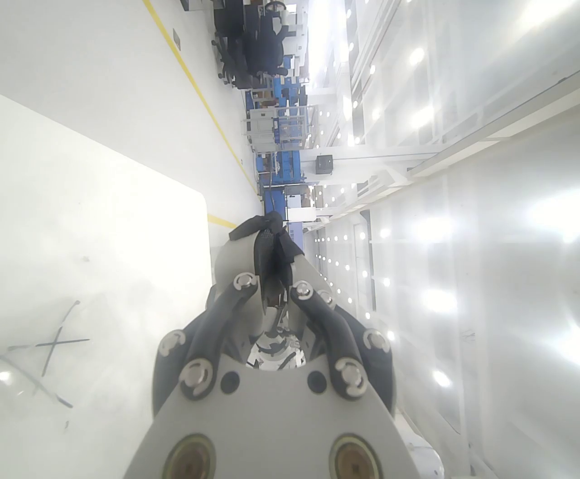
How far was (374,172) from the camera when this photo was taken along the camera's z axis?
5173 mm

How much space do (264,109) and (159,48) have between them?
3.798 m

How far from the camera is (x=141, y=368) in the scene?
38.8 centimetres

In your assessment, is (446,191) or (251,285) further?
(446,191)

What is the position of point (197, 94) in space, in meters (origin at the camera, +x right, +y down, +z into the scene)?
(-0.964, -1.691, 2.388)

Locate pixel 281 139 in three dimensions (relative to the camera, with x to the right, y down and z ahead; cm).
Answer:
(6.9, -261.3, 536.5)

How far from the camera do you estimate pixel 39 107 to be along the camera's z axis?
0.811m

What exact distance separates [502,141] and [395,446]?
200.67 inches

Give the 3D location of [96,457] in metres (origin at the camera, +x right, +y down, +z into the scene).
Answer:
(-0.261, 0.313, 0.289)

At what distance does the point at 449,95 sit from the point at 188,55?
4605mm

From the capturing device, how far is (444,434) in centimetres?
434.2

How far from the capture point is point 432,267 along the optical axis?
14.650 ft

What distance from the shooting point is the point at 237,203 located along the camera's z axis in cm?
397.1

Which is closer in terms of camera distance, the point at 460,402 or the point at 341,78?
the point at 460,402

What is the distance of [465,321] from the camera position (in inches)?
152.70

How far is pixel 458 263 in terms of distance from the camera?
3.964m

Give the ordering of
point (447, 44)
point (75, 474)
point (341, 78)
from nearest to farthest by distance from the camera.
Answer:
point (75, 474) → point (447, 44) → point (341, 78)

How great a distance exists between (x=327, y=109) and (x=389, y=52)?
1.864m

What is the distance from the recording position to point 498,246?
11.084ft

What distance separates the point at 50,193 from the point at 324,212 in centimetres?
733.8

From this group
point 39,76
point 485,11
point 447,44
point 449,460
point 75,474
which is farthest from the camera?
point 449,460

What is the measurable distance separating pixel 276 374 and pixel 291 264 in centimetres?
5.5
